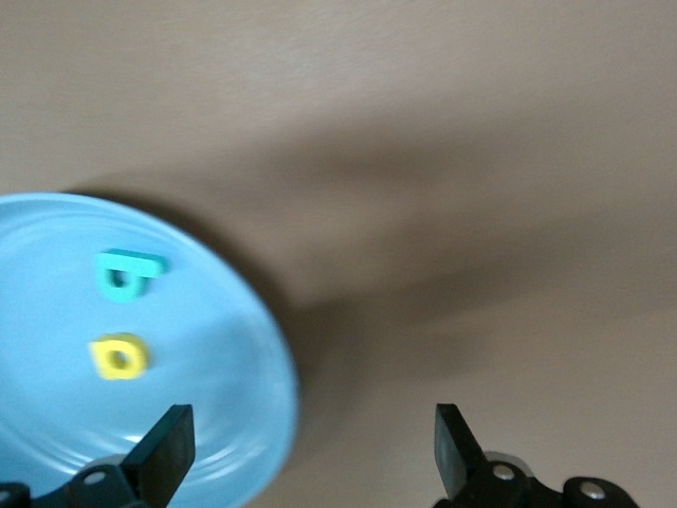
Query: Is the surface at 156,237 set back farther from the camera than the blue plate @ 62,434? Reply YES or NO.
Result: NO.
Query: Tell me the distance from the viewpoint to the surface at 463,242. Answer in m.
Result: 0.194
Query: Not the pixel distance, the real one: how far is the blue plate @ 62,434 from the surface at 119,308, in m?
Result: 0.092
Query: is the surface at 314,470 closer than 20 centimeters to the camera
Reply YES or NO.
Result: NO.
